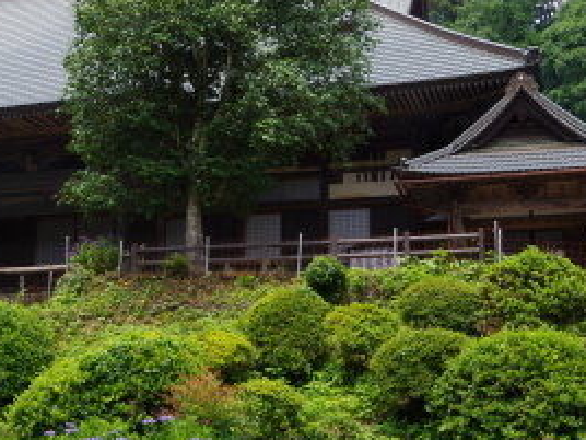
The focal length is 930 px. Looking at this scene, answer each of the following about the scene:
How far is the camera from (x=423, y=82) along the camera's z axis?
781 inches

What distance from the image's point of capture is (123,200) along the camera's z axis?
61.0 feet

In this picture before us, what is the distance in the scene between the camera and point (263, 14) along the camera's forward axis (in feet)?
61.2

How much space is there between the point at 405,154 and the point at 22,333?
35.9ft

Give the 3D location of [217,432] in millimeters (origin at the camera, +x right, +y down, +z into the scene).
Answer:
(-826, 2306, 10108)

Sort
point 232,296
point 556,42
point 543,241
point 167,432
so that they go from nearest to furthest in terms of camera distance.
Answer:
point 167,432, point 232,296, point 543,241, point 556,42

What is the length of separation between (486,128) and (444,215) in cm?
199

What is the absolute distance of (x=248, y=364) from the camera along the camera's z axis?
12.5 metres

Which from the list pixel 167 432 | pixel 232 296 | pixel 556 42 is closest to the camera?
pixel 167 432

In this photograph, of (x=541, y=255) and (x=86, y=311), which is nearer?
(x=541, y=255)

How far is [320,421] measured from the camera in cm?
1144

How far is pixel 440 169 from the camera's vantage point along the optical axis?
18091mm

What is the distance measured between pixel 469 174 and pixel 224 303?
212 inches

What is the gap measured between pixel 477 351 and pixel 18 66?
800 inches

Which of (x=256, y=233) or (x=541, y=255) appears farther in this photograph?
(x=256, y=233)

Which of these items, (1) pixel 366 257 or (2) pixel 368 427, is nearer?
(2) pixel 368 427

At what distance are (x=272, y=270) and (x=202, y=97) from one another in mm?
3812

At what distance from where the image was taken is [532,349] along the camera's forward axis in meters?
10.3

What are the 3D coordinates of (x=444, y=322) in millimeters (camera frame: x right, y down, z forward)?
(2072, 1405, 12886)

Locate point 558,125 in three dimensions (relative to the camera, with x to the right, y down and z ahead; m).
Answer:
(5.28, -1.88, 18.81)

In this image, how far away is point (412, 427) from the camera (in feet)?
37.0

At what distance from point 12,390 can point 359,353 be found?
196 inches

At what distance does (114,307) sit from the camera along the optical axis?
16.7 meters
